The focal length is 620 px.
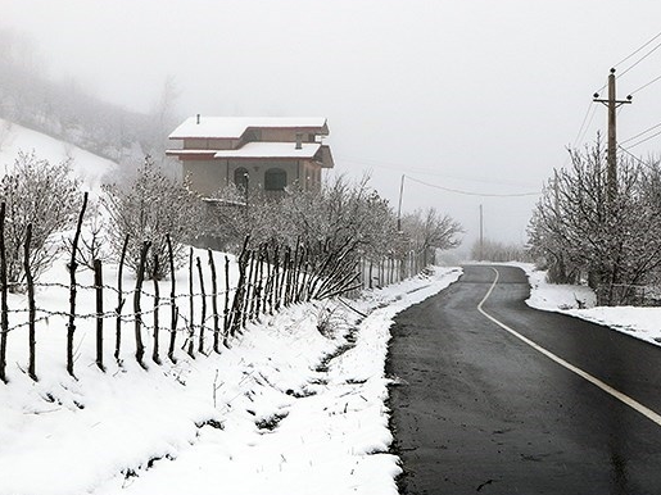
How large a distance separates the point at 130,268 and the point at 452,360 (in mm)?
13770

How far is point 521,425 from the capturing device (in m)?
6.39

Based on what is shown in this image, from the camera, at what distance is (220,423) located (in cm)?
682

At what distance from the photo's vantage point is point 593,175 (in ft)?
80.8

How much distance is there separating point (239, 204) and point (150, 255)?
2192 centimetres

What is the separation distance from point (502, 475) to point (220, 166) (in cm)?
5200

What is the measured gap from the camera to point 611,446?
5515 millimetres

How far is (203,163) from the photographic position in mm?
54856

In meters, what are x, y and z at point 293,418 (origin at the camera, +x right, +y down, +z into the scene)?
(-0.43, 1.98, 7.33)

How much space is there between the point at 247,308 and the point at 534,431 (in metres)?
6.63

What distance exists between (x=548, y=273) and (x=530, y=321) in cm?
3337

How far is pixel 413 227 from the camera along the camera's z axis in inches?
2700

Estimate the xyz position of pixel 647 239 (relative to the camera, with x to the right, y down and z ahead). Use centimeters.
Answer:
(1162, -31, 2263)

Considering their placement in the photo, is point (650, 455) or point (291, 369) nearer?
point (650, 455)

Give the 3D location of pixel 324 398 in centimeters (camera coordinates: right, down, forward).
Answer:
(-8, 196, 823)

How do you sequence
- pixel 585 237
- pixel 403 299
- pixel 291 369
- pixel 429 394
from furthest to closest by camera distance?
pixel 403 299 > pixel 585 237 > pixel 291 369 > pixel 429 394

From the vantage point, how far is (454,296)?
31821 mm

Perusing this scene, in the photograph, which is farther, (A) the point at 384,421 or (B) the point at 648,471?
(A) the point at 384,421

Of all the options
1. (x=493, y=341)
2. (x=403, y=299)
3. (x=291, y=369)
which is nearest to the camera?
(x=291, y=369)

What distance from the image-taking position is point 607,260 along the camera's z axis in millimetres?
23814

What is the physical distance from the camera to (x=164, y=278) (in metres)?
21.3

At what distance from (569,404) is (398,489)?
343cm

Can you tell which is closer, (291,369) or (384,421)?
(384,421)
